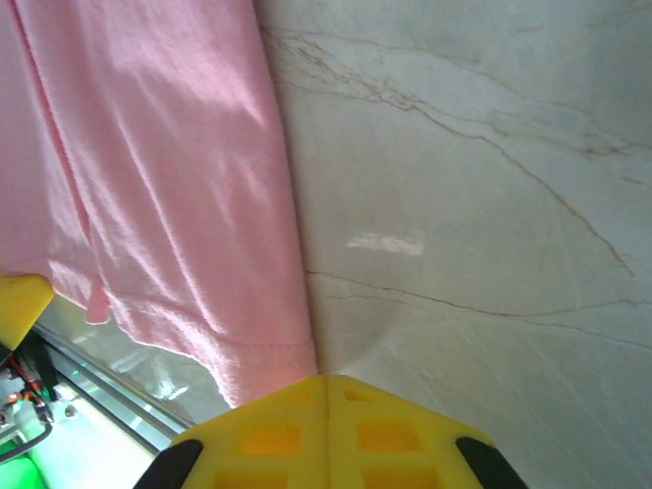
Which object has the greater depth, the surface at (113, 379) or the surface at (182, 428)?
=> the surface at (113, 379)
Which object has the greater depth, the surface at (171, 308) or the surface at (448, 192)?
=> the surface at (171, 308)
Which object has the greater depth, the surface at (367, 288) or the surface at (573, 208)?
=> the surface at (367, 288)
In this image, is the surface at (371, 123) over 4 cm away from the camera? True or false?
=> true
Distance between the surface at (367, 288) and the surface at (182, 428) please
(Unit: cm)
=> ~15.5 cm
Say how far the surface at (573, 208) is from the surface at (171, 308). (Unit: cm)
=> ~12.8 cm
